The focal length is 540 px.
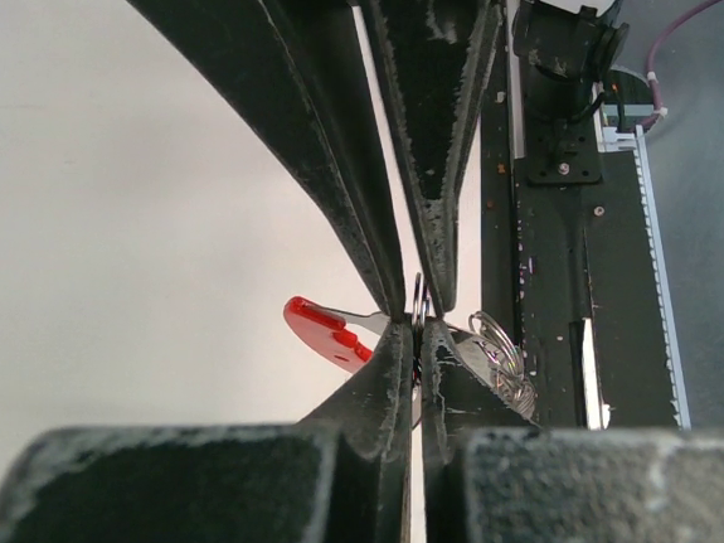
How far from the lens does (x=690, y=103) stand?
0.51 metres

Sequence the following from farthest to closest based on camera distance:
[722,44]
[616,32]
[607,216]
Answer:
[722,44]
[607,216]
[616,32]

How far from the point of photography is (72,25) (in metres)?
0.72

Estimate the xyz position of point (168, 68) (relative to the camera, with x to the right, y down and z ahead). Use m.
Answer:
(-0.227, -0.241, 0.665)

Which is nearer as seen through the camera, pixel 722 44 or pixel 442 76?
pixel 442 76

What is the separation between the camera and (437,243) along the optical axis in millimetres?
116

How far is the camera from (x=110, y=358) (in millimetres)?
522

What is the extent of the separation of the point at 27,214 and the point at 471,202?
466 millimetres

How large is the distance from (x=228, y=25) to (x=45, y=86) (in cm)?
72.7

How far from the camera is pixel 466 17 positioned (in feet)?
0.25

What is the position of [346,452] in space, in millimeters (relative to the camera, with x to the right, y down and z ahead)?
(-1, 14, 41)

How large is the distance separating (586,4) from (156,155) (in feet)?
1.50

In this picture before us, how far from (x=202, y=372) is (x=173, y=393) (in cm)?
3.0

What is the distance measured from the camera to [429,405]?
0.09 metres

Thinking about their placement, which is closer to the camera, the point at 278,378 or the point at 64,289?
the point at 278,378

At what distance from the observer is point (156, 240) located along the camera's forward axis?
1.860 feet

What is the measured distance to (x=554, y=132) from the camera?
1.692ft

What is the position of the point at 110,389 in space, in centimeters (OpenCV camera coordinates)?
(-22.1, 10.5, 50.8)

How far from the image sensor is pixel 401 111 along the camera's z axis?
91 mm

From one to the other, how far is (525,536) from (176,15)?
0.08 meters

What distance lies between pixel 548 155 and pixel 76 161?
19.99 inches

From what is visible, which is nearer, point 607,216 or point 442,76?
point 442,76

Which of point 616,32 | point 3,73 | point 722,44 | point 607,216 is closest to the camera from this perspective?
point 616,32
